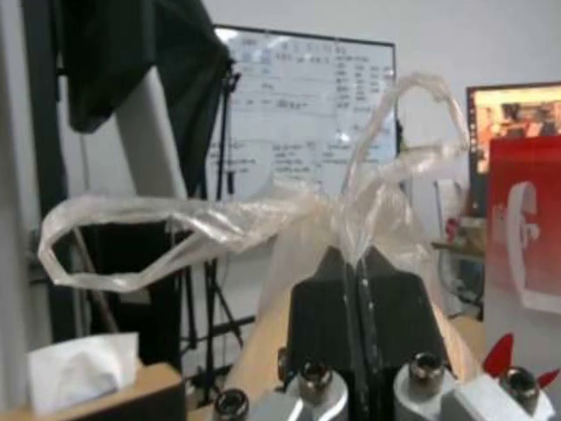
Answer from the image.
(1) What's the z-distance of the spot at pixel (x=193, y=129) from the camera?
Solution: Around 1.25 m.
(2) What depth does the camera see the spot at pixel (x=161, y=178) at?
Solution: Around 1.21 m.
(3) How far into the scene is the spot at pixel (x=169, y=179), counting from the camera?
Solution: Around 1.16 m.
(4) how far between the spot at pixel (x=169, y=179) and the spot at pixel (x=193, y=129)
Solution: Around 0.15 m.
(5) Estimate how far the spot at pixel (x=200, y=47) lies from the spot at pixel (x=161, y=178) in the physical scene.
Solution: Around 0.32 m.
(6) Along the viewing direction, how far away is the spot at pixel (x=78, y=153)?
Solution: Around 2.33 m.
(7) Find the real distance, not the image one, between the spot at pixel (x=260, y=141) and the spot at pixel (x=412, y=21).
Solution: Around 1.50 m.
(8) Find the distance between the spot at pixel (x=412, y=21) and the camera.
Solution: Around 3.27 m.
